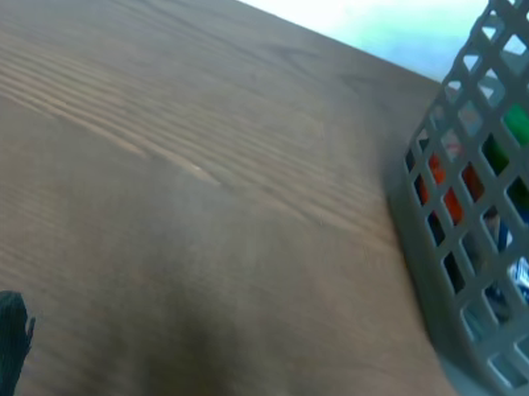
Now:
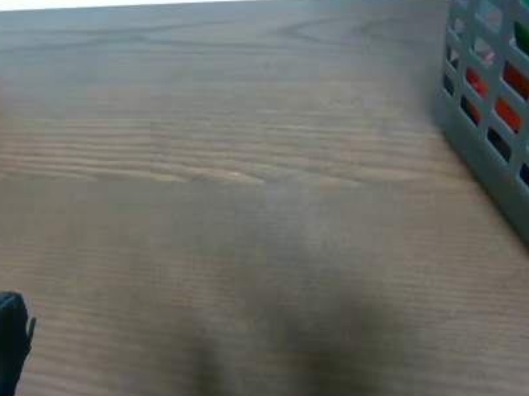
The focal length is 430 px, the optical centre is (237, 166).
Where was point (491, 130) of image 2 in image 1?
[433, 213]
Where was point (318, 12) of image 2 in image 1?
[313, 46]
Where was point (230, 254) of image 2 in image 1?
[169, 242]
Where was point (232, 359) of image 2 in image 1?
[143, 343]
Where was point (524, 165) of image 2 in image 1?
[451, 254]
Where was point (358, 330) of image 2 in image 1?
[266, 351]
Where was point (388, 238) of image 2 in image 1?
[315, 276]
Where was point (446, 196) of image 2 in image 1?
[374, 255]
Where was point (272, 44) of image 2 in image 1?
[264, 58]
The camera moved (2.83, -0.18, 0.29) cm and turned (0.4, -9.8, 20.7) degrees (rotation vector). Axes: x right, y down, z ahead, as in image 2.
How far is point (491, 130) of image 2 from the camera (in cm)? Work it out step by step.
In image 1: (433, 213)
Lens distortion: small
Without the rotation = (433, 213) rotated by (-0.4, 9.8, -20.7) degrees = (534, 127)
Disparity in x = 534 - 491 = 43 px
Pixels from centre = 534 - 237 = 297 px
Depth = (focal length · move right - pixels from centre · move ahead) / disparity = (430 · 2.83 - 297 · 0.29) / 43 = (1216.9 - 86.13) / 43 = 1130.77 / 43 = 26.3 cm
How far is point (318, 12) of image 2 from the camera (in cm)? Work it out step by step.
In image 1: (313, 46)
Lens distortion: small
Without the rotation = (313, 46) rotated by (-0.4, 9.8, -20.7) degrees = (340, 12)
Disparity in x = 340 - 318 = 22 px
Pixels from centre = 340 - 237 = 103 px
Depth = (focal length · move right - pixels from centre · move ahead) / disparity = (430 · 2.83 - 103 · 0.29) / 22 = (1216.9 - 29.87) / 22 = 1187.03 / 22 = 54.0 cm
